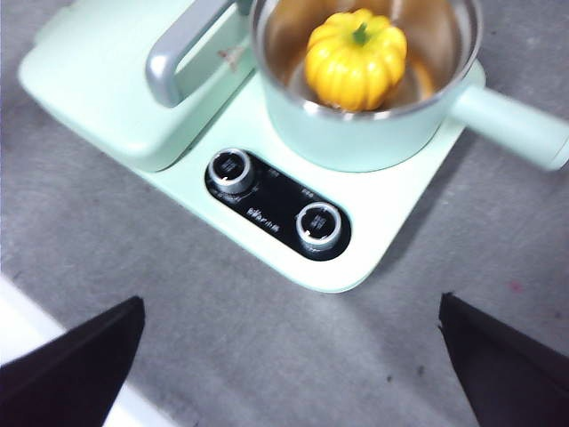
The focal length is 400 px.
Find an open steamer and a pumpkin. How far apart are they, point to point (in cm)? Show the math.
Open steamer: at (373, 124), depth ≈ 25.9 cm
Pumpkin: at (356, 59), depth ≈ 30.5 cm
Offset in the image plane ≈ 6.0 cm
Depth offset = 30.5 − 25.9 = 4.6 cm
Distance = √(offset in the image plane² + depth offset²) = √(6.0² + 4.6²) = 7.6 cm
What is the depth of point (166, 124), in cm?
32.0
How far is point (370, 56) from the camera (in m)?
0.30
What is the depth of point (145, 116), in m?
0.32
